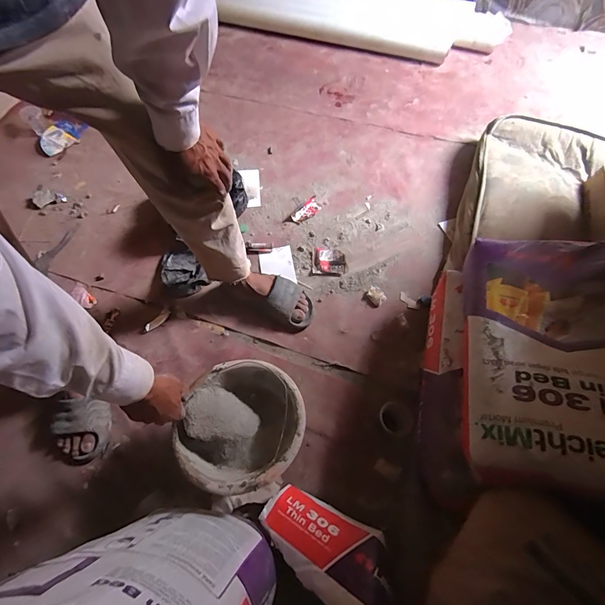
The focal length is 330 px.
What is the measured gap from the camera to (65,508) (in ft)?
2.52

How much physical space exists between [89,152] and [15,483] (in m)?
1.15

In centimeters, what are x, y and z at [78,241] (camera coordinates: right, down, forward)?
(-73.9, -20.1, 110.8)

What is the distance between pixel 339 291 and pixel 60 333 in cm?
74.5

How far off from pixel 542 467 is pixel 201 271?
92.0 centimetres

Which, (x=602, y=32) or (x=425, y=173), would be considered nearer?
(x=425, y=173)

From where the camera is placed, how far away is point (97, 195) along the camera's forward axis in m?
1.20

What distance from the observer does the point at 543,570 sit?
0.50 m

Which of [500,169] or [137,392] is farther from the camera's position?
[500,169]

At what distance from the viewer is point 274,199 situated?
1.18 metres

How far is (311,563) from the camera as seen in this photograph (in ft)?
2.01

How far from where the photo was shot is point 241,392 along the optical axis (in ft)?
2.40

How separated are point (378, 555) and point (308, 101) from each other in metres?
1.60

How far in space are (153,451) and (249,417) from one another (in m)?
0.31

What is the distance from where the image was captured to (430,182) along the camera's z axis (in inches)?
48.46

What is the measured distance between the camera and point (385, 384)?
86.8cm

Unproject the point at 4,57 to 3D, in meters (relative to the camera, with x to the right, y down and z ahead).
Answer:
(-0.335, -0.276, 0.377)

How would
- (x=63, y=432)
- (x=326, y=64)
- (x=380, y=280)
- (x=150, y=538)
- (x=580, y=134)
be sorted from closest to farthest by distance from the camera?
(x=150, y=538)
(x=63, y=432)
(x=380, y=280)
(x=580, y=134)
(x=326, y=64)

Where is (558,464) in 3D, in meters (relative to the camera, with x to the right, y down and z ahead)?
(0.402, 0.255, 0.527)

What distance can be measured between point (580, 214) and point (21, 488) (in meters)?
1.75

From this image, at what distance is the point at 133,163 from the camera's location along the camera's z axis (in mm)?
573

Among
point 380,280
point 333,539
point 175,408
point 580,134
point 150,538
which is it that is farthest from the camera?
point 580,134

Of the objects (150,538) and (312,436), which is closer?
(150,538)
